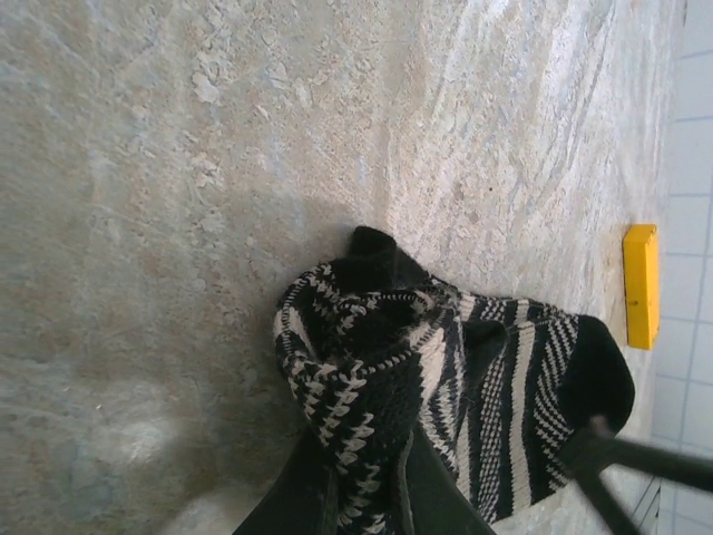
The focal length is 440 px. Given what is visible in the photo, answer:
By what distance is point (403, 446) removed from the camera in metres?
0.070

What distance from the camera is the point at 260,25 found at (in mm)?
90

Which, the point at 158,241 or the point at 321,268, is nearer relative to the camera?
the point at 158,241

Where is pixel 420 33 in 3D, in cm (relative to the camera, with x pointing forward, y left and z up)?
(12.7, -1.9, 6.9)

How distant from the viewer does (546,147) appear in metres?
0.197

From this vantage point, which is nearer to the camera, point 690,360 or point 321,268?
point 321,268

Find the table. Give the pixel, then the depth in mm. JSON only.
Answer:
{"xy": [167, 167], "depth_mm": 79}

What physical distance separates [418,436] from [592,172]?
227mm

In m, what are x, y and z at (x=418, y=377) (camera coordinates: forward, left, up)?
(0.068, -0.010, -0.017)

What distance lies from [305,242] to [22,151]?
5.5 cm

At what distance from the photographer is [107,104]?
71 millimetres

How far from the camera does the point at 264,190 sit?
3.69 inches

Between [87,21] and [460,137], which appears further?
[460,137]

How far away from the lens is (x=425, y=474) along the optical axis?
0.202 ft

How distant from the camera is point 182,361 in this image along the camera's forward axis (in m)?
0.084

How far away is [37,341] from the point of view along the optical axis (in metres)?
0.067

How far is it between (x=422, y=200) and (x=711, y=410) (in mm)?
501

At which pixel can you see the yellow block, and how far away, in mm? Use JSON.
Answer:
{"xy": [640, 284], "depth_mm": 307}

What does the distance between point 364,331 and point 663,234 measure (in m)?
0.460

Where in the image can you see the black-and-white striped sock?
(468, 385)
